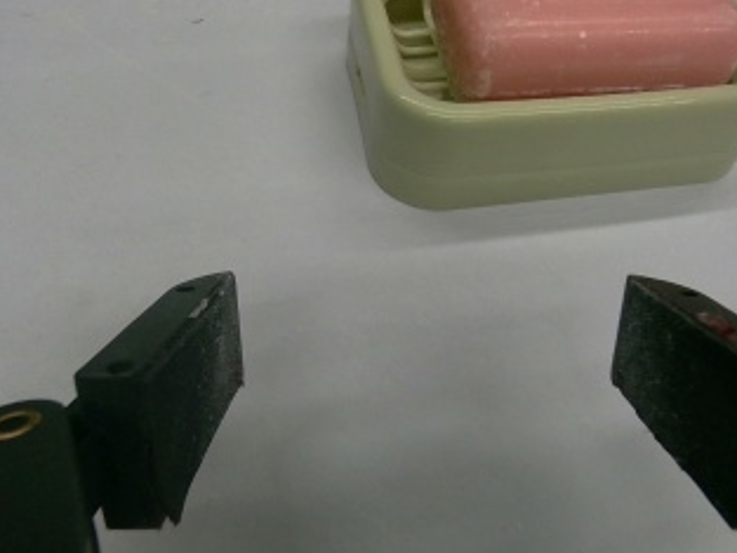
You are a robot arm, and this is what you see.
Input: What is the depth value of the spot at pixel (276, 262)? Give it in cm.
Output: 13.9cm
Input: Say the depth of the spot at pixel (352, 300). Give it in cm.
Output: 13.4cm
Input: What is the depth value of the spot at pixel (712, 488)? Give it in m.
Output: 0.073m
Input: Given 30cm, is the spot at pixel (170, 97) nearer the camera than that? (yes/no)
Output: yes
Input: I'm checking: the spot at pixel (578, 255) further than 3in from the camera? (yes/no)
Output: yes
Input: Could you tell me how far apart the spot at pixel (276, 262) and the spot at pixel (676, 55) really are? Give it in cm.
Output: 11.8cm
